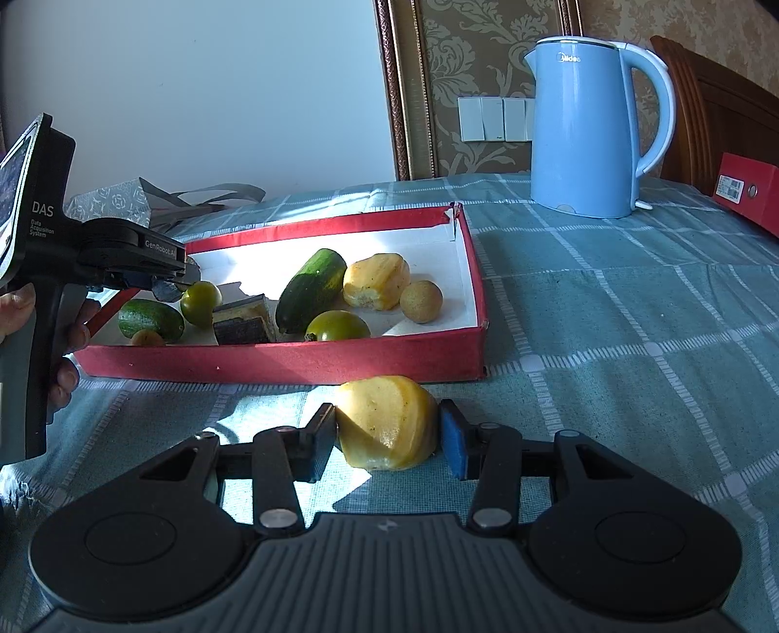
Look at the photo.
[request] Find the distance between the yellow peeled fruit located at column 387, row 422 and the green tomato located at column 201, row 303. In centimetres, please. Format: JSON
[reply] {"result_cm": 19.1}
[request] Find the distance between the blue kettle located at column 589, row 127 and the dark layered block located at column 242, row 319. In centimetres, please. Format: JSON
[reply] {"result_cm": 42.4}
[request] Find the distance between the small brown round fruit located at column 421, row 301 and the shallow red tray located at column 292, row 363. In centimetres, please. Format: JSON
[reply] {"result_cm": 8.7}
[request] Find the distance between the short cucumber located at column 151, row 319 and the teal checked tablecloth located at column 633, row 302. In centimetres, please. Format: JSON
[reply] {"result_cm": 36.1}
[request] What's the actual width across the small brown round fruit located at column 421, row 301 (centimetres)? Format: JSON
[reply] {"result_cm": 2.7}
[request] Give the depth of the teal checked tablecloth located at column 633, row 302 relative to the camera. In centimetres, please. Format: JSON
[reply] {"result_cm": 23.0}
